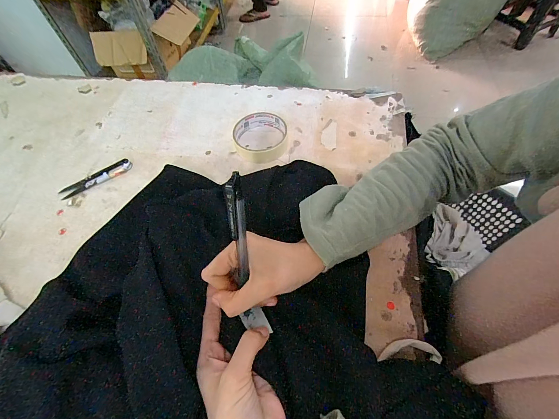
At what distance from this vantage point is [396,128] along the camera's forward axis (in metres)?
0.409

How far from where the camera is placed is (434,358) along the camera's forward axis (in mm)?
251

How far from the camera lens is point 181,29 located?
4.862ft

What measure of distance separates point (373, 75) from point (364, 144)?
1.621 meters

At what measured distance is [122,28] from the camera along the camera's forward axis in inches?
49.22

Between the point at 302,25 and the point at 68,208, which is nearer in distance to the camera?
the point at 68,208

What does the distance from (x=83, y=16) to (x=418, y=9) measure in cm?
184.1

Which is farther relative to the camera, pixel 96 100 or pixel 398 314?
pixel 96 100

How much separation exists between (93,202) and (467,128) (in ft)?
1.571

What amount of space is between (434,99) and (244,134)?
1.807 m

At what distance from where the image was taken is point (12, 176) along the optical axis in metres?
0.396

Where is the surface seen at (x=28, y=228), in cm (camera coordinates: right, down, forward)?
(-33.6, 2.5, 35.0)

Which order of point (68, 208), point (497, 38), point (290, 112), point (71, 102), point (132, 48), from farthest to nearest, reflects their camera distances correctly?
point (497, 38)
point (132, 48)
point (71, 102)
point (290, 112)
point (68, 208)

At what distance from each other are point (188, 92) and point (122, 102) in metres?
0.121

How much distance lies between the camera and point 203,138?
418 mm

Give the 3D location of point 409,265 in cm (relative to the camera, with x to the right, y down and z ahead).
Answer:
(14.9, 6.4, 30.0)

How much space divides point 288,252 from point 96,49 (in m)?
1.682

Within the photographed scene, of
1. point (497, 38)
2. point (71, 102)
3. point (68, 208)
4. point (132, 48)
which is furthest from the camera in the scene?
point (497, 38)

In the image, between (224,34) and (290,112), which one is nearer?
(290,112)

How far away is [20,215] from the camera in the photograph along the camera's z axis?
361 millimetres

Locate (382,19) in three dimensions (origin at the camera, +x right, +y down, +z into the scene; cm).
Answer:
(79.8, -146.8, 201.7)

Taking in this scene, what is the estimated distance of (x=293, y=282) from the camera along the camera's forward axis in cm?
24.6

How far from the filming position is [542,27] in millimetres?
1603
